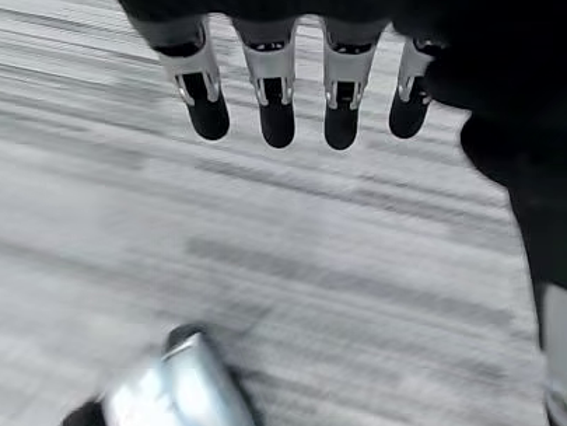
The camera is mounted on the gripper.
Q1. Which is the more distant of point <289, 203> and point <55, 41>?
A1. point <55, 41>

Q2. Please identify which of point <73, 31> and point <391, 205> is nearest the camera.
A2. point <391, 205>

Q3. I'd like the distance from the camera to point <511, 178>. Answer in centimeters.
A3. 5.9 cm

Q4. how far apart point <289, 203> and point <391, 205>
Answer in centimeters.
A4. 15.4 cm

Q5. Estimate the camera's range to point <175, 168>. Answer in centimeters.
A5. 71.4 cm

